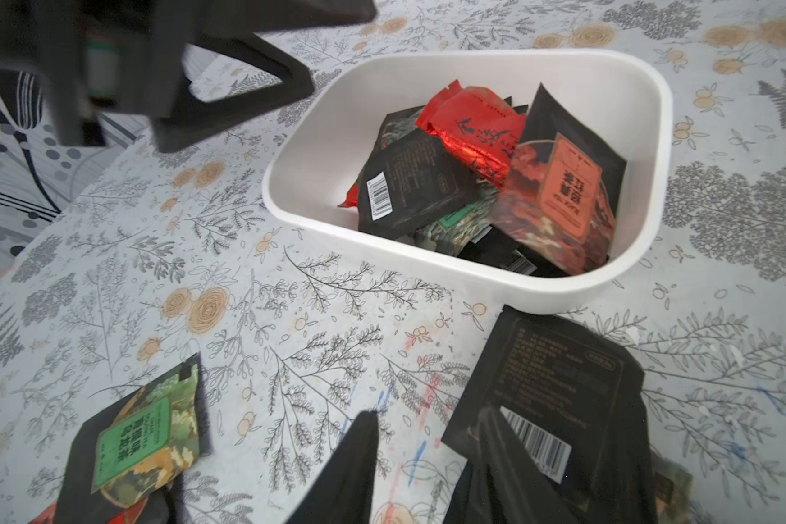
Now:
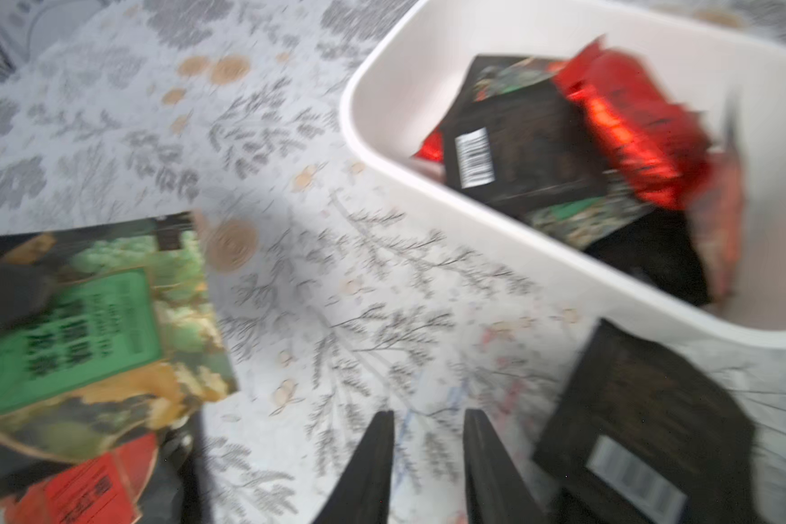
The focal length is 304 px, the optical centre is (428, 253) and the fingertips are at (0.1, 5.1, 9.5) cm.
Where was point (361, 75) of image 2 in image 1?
[277, 156]
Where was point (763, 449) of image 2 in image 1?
[659, 394]
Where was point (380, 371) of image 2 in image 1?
[321, 390]
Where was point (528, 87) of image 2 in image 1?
[414, 131]
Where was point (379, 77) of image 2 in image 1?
[297, 154]
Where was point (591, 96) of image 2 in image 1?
[442, 130]
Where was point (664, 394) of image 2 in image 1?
[555, 360]
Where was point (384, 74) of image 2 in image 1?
[302, 150]
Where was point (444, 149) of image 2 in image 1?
[359, 194]
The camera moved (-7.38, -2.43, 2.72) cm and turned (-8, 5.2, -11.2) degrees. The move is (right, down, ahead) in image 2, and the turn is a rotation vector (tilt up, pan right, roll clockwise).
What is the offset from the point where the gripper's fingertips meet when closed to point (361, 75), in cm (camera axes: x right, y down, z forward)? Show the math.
In image 1: (277, 156)
Lens distortion: small
Without the rotation = (277, 156) rotated by (8, -5.2, 11.2) degrees = (259, 66)
Parallax in x = 259 - 361 = -102 px
Pixels from centre = 259 - 428 = -169 px
Depth = (focal length × move right - pixels from centre × move ahead) / parallax = (304 × (-7.38) - (-169) × 2.72) / (-102) = (-2243.52 - (-459.68)) / (-102) = -1783.84 / (-102) = 17.5 cm
Right of the camera ≈ -3.8 cm
Down from the camera ≈ -9.6 cm
Offset = (right, down, depth) - fingertips = (-3.8, -9.6, 17.5) - (0.1, 5.1, 9.5) = (-3.9, -14.7, 8.0) cm
Between the fingers? no
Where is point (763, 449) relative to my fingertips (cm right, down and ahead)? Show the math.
In image 1: (659, 394)
Lens distortion: small
Without the rotation = (659, 394) rotated by (8, -5.2, 11.2) degrees = (583, 373)
Parallax in x = 583 - 763 = -180 px
Pixels from centre = 583 - 428 = 155 px
Depth = (focal length × move right - pixels from centre × move ahead) / parallax = (304 × (-7.38) - 155 × 2.72) / (-180) = (-2243.52 - 421.6) / (-180) = -2665.12 / (-180) = 14.8 cm
Right of the camera ≈ 16.4 cm
Down from the camera ≈ 9.0 cm
Offset = (right, down, depth) - fingertips = (16.4, 9.0, 14.8) - (0.1, 5.1, 9.5) = (16.3, 3.9, 5.3) cm
Between the fingers? no
